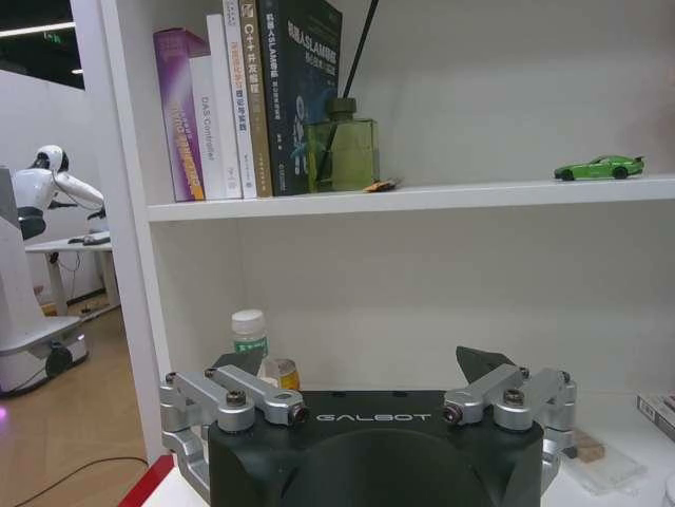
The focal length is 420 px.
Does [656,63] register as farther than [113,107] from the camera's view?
No

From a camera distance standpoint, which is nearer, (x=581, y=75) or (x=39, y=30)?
(x=581, y=75)

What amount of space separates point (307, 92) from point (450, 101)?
0.22 metres

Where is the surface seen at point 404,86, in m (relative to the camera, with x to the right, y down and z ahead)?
(0.097, -0.260, 0.620)

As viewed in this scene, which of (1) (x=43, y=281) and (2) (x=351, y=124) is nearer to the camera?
(2) (x=351, y=124)

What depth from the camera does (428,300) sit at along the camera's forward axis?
2.233 ft

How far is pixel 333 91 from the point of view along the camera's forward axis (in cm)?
62.2

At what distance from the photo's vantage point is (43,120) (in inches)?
148.77

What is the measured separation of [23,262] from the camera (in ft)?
7.66

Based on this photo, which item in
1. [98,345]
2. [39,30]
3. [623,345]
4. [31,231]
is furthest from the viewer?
[39,30]

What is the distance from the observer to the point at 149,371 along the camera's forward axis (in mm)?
808

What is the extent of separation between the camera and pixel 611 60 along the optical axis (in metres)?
0.56

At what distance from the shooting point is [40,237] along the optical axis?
3521 mm

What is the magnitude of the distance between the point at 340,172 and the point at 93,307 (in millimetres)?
3981

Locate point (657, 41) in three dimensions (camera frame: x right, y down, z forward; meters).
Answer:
(0.423, -0.290, 0.550)

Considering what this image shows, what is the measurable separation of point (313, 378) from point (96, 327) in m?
3.25

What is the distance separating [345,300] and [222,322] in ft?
0.67

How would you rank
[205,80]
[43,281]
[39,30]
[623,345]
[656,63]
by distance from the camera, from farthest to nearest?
[39,30] > [43,281] > [623,345] > [656,63] > [205,80]

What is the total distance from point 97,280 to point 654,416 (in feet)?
15.29

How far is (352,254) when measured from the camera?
2.259 feet

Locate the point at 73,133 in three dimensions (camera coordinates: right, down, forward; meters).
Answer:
(-2.633, -1.241, 4.060)

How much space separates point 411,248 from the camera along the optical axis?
669 millimetres

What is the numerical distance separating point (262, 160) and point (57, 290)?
3.46 meters
